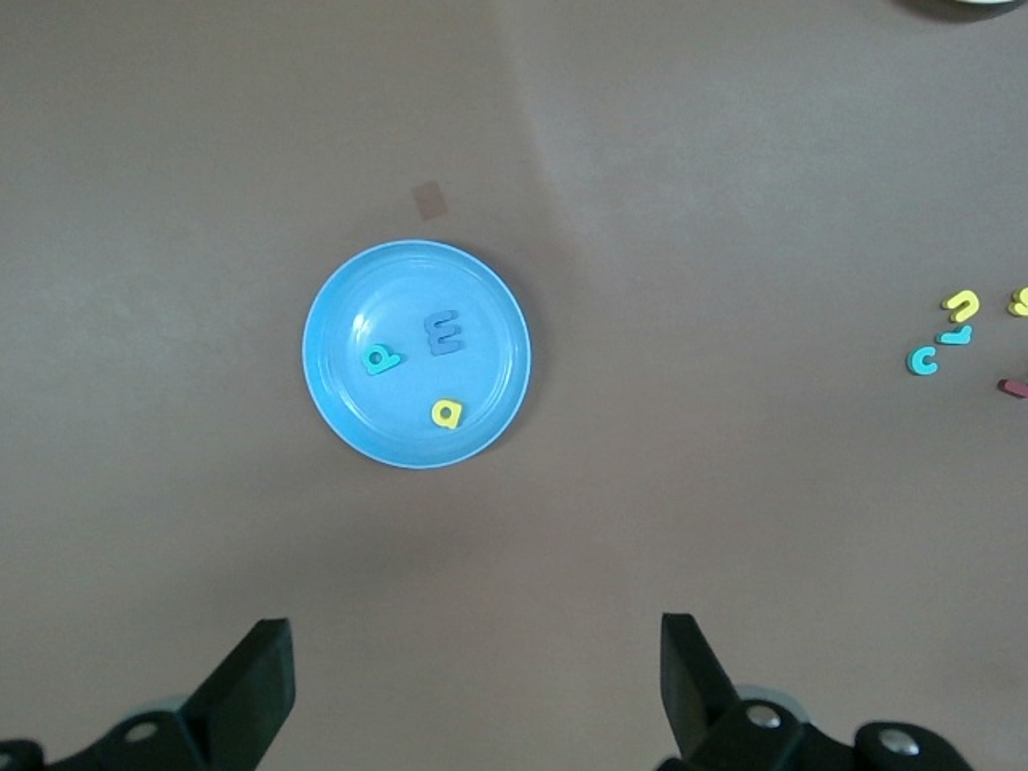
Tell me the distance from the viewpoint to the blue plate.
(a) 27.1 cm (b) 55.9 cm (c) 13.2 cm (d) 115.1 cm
(b) 55.9 cm
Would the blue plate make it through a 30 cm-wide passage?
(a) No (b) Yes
(b) Yes
